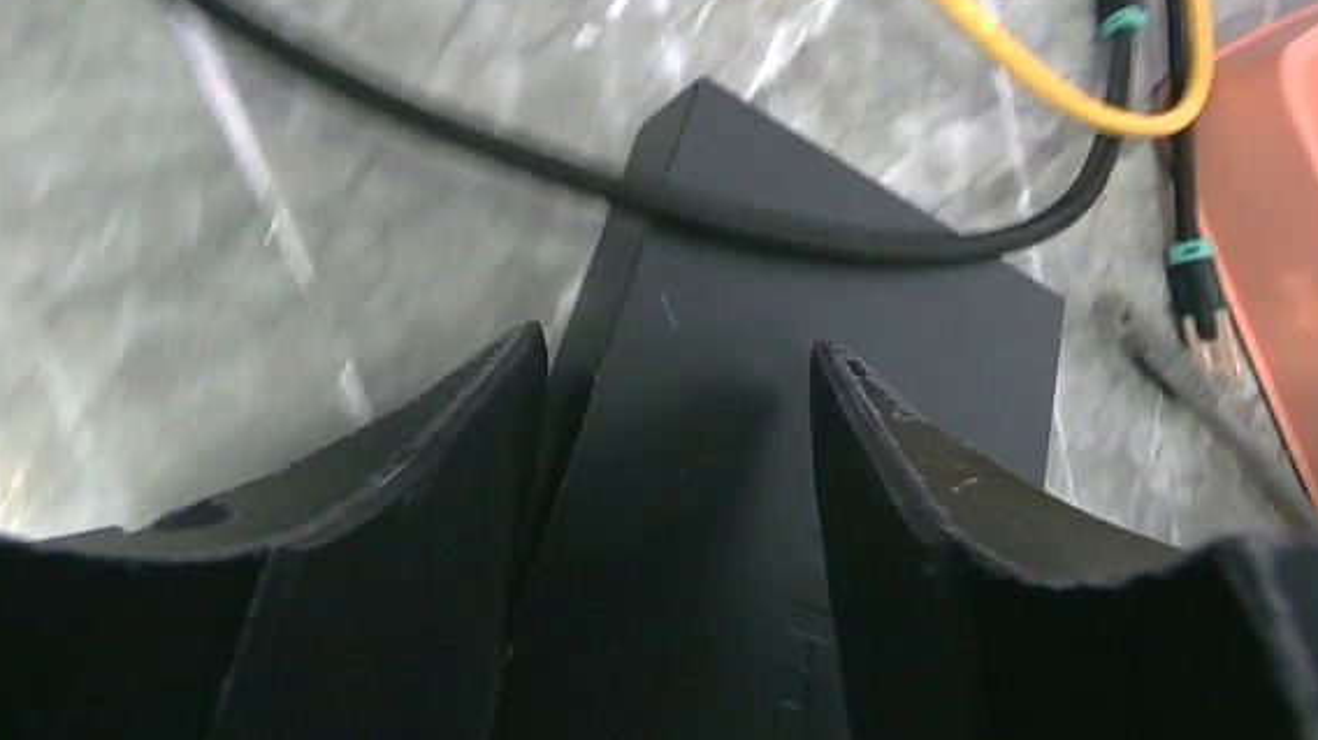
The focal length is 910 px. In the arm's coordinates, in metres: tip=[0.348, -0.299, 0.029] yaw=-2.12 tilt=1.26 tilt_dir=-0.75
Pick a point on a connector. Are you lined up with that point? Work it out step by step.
Connector: at (1198, 305)
Where the gripper would land if it went straight down: (677, 359)
Offset right in the image ≈ 0.177 m
Offset up in the image ≈ 0.039 m
Image right, in the arm's axes = (cos(yaw), sin(yaw)) = (cos(-2.12), sin(-2.12)) = (-0.522, -0.853)
Image up, in the arm's axes = (-sin(yaw), cos(yaw)) = (0.853, -0.522)
Move = offset right × image right + offset up × image up = 0.177 × (-0.522, -0.853) + 0.039 × (0.853, -0.522) = (-0.059, -0.171) m
Goal = tip + move = (0.348, -0.299) + (-0.059, -0.171) = (0.289, -0.470) m
Length of the move = √((-0.059)² + (-0.171)²) = 0.181 m
Lined up (within 0.02 m)? 0.181 ≥ 0.02, so no
